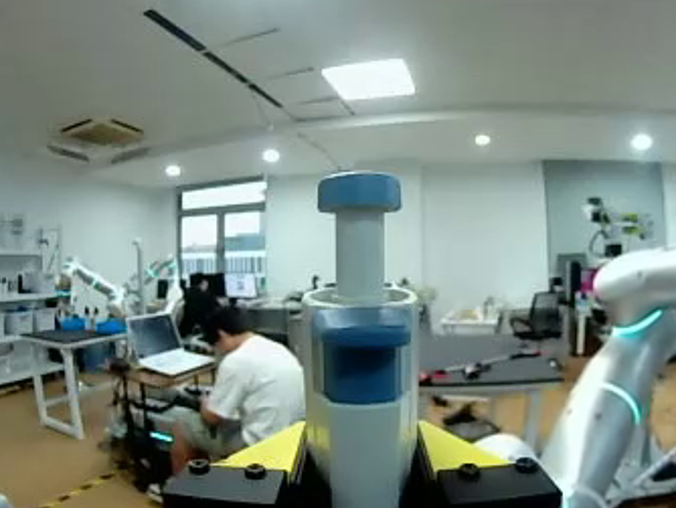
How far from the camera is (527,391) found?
1591 millimetres

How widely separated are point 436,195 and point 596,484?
4.972m

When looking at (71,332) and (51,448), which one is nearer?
(51,448)

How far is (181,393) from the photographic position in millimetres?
2880

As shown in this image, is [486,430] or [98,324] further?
[98,324]

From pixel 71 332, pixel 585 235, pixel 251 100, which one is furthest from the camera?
pixel 585 235

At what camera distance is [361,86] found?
3126 mm

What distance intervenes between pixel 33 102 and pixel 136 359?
2392mm

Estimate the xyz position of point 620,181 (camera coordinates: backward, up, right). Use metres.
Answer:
(-4.626, 0.969, 3.612)

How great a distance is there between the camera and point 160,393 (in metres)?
2.824

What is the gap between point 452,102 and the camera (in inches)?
139.17

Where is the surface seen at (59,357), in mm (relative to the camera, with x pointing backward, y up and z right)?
(-4276, -1203, -3355)

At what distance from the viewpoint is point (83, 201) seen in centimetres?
473.4

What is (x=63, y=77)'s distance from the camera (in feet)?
8.094

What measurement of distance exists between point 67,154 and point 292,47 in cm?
301.0

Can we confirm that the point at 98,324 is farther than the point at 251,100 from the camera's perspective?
No

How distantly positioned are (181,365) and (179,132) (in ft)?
9.245

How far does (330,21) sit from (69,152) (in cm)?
338.9

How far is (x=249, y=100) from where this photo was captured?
3414 millimetres

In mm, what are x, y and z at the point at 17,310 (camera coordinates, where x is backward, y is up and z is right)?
(-3727, -586, -3529)

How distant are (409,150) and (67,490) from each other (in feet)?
14.825

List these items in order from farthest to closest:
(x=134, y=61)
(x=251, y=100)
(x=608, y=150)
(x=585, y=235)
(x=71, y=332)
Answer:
(x=585, y=235)
(x=608, y=150)
(x=251, y=100)
(x=71, y=332)
(x=134, y=61)

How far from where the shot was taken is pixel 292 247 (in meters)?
5.452
